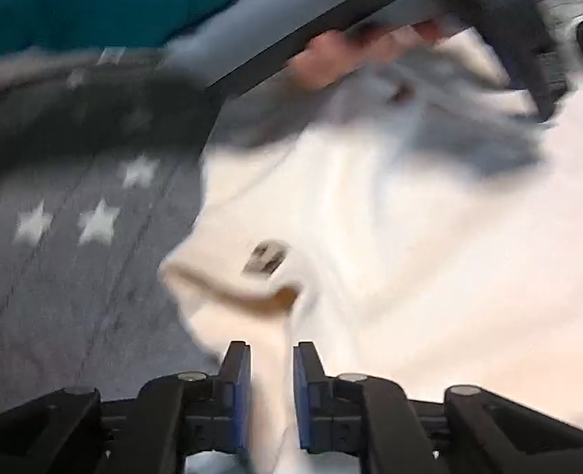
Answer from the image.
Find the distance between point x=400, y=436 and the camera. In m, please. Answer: Estimated at 0.075 m.
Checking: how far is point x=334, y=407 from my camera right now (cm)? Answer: Around 9.7 cm.
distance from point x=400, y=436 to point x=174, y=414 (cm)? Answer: Approximately 3.8 cm.
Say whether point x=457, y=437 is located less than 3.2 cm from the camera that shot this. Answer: No.
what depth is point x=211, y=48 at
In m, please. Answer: 0.200 m from the camera.
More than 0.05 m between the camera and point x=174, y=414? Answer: Yes.
